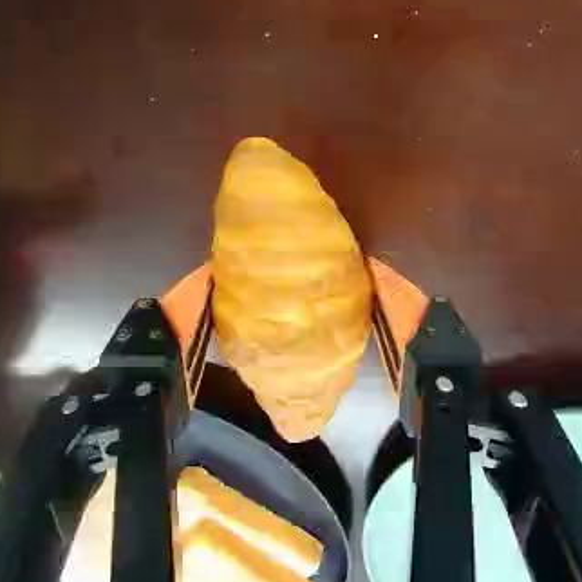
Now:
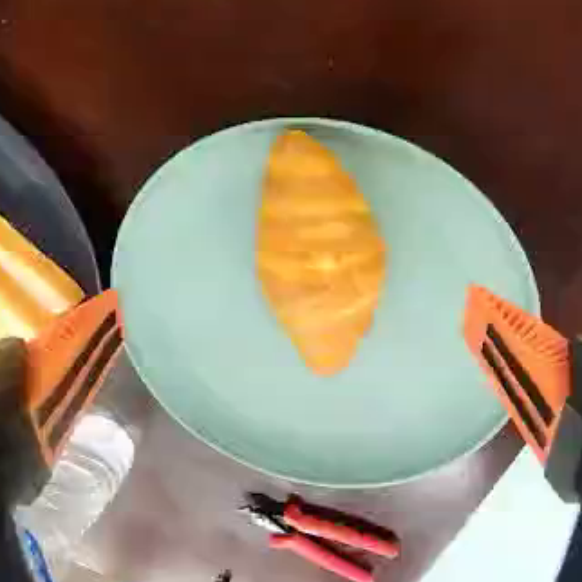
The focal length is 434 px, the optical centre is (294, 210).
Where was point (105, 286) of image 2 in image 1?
[341, 533]
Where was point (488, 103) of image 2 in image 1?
out of view
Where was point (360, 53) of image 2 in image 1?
out of view
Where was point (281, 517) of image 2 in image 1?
out of view
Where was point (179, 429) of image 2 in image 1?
out of view
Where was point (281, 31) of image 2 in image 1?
[518, 325]
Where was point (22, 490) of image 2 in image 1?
on the gripper
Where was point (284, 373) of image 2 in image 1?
out of view
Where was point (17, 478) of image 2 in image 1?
on the gripper
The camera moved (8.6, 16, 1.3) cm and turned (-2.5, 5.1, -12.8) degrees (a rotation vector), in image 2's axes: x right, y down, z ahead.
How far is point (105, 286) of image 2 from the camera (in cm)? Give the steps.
Same point in image 1: (341, 533)
Lens distortion: small
Corrected for the turn = (341, 533) rotated by (2.5, -5.1, 12.8) degrees = (233, 503)
Disparity in y = 503 − 286 = 217 px
Pixels from centre = 503 − 210 = 293 px
Depth = (focal length × move down − pixels from centre × move ahead) ÷ disparity = (434 × 16 − 293 × 1.3) ÷ 217 = (6944 − 380.9) ÷ 217 = 6563.1 ÷ 217 = 30.2 cm
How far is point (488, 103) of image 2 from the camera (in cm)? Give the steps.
Same point in image 1: out of view, so can't triangulate
Depth ≈ 20.8 cm
